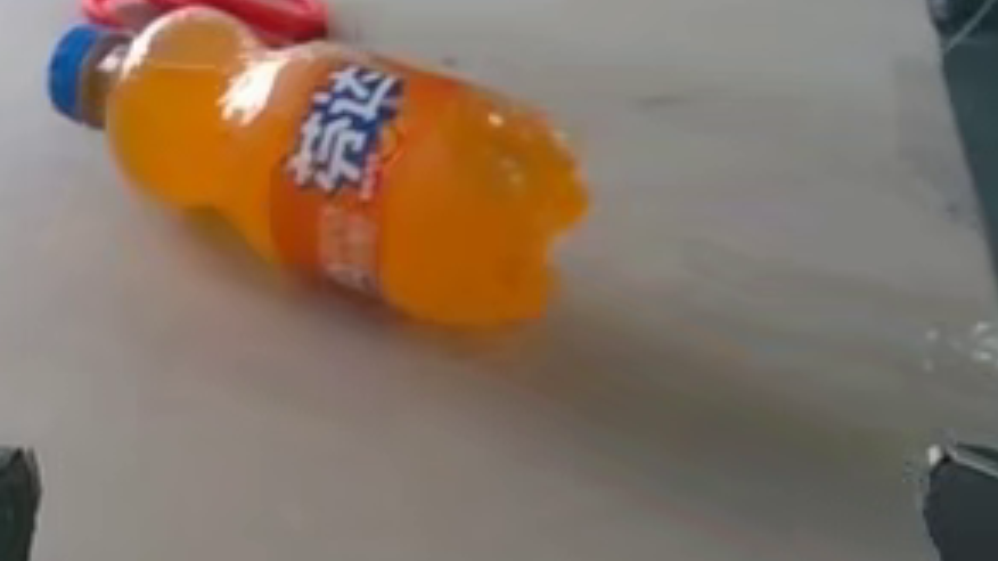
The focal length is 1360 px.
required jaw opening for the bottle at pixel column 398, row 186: 5.4 cm
